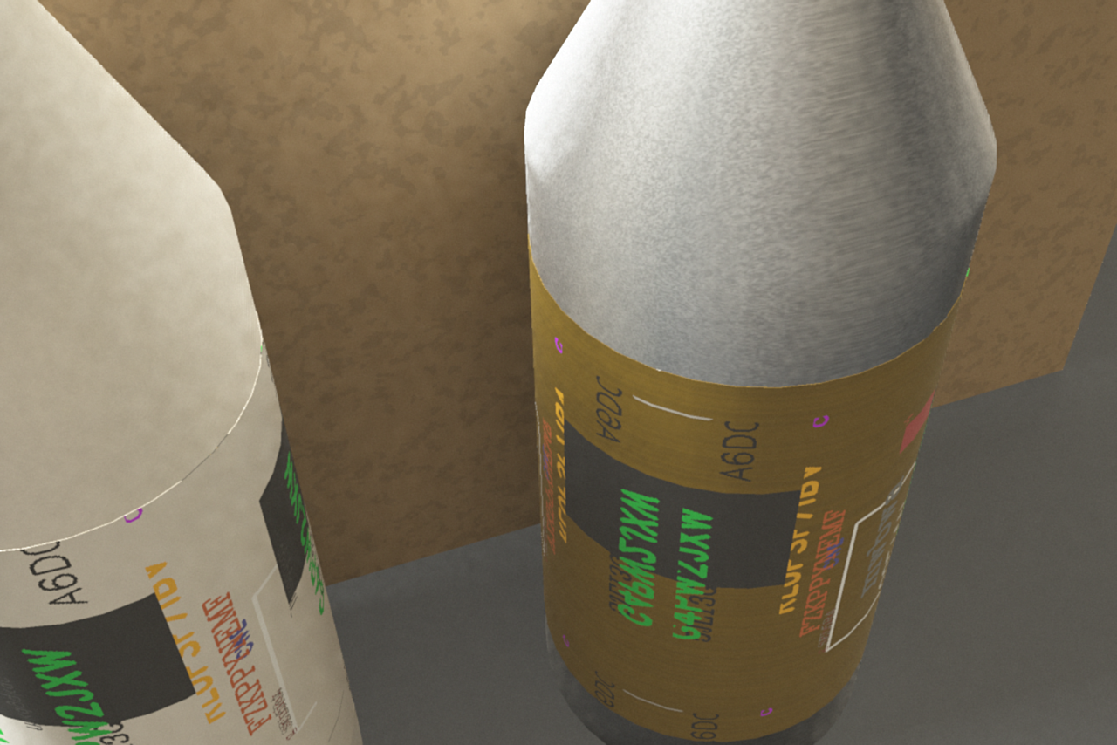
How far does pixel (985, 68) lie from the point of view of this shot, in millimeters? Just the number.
258
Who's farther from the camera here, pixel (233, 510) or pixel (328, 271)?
pixel (328, 271)
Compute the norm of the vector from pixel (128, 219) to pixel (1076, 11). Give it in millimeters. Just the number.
184
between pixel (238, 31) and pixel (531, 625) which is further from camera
pixel (531, 625)
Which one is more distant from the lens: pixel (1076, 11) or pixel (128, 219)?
pixel (1076, 11)
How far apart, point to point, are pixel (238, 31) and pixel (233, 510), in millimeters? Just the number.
71
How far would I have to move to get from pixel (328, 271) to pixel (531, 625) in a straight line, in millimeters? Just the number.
97
